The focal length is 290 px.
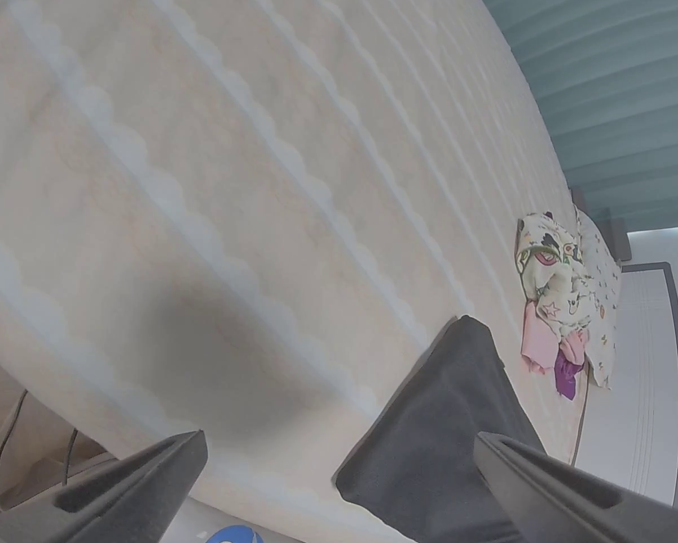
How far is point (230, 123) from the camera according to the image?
150 mm

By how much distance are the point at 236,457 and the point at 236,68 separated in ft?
0.725

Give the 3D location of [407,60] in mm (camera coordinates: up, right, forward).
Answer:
(239, 77, 289)

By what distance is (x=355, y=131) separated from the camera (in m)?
0.214

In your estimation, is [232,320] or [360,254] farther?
[360,254]

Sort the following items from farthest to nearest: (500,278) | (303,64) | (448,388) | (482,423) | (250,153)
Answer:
(500,278), (482,423), (448,388), (303,64), (250,153)

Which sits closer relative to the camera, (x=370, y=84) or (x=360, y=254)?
(x=360, y=254)

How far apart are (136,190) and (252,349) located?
0.094 metres

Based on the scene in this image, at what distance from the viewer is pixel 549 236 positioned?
417 millimetres

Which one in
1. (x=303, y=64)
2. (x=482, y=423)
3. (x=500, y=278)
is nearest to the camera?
(x=303, y=64)

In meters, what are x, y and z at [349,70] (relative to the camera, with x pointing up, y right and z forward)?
(0.168, 0.009, 0.221)

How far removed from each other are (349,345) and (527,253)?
1.226ft

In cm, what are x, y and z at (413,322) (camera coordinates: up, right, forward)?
(-4.1, 6.1, 23.2)

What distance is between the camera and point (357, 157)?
0.695 ft

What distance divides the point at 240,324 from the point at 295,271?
4.4 cm

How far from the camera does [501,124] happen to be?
490 millimetres

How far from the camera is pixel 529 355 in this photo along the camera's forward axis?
0.403 meters

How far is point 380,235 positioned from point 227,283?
0.397ft

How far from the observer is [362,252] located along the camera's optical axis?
7.98 inches

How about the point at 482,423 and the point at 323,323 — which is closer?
the point at 323,323

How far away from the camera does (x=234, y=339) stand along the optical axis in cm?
13.7

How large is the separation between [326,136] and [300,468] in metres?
0.214

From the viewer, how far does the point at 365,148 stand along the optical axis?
0.219 m
